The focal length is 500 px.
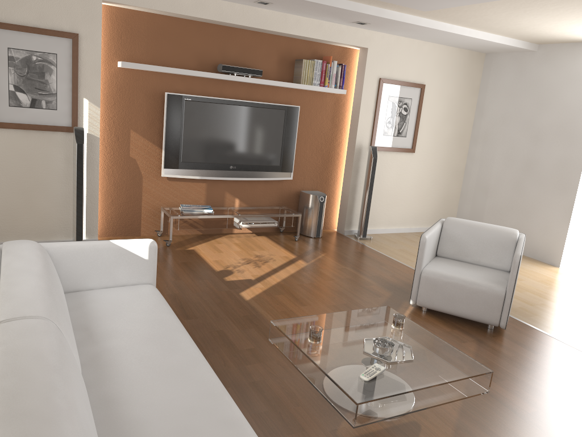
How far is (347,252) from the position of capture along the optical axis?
5.74 meters

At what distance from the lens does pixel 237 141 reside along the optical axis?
18.7 feet

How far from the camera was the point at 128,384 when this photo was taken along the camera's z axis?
2.10 meters

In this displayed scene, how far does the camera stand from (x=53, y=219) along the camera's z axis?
483 cm

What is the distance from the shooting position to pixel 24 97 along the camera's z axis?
4464 millimetres

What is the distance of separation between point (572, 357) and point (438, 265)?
1.17m

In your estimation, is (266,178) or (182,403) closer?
(182,403)

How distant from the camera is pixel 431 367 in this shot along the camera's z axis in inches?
105

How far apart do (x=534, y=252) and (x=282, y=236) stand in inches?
125

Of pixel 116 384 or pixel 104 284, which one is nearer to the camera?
pixel 116 384

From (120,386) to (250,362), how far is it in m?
1.15

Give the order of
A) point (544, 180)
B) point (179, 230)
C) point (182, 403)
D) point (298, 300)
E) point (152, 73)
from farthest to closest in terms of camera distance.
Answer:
point (544, 180), point (179, 230), point (152, 73), point (298, 300), point (182, 403)

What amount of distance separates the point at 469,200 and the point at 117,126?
483 centimetres

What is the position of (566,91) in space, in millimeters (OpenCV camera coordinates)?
(3229, -1490, 5911)

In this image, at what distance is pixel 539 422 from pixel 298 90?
4.34m

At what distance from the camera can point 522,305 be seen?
463 cm

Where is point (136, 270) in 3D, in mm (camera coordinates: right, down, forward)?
(-968, 325, 3150)

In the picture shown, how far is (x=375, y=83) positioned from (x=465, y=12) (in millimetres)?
1519

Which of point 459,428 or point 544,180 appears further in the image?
point 544,180

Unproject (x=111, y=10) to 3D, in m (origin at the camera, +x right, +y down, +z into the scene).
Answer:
(-1.73, -2.00, 4.85)

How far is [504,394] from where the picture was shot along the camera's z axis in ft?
10.1

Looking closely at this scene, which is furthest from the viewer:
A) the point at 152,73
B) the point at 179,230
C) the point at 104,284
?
the point at 179,230

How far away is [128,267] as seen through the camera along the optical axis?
3120 mm
